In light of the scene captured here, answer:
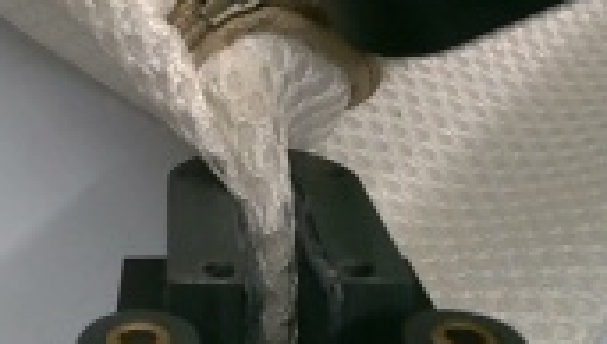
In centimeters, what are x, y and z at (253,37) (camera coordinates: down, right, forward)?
(-1.5, -0.6, 8.8)

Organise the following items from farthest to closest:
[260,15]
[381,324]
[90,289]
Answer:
[90,289]
[260,15]
[381,324]

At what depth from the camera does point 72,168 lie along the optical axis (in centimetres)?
11.9

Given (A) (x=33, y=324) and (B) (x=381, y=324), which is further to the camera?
(A) (x=33, y=324)

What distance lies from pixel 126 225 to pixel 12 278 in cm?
1.9

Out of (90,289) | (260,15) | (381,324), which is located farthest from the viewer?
(90,289)

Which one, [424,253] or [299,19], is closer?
[299,19]

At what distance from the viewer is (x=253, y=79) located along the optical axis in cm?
8.8

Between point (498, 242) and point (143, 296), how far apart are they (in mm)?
62

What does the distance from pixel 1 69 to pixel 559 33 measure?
0.104 metres

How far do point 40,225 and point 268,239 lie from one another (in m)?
0.048

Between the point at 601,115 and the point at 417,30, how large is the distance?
0.266 feet

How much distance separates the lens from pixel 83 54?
0.101m

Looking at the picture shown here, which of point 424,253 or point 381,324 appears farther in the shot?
point 424,253

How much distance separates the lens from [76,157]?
0.121 m

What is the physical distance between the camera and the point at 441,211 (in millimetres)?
117

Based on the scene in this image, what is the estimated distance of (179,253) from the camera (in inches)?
2.65

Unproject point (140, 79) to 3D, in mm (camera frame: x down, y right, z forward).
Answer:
(-11, -19, 89)

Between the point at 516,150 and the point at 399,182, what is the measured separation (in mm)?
24

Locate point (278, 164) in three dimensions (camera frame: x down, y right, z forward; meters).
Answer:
(-0.001, -0.003, 0.085)

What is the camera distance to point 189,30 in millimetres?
88

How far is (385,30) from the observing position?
76 millimetres

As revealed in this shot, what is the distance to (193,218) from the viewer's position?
0.244 ft
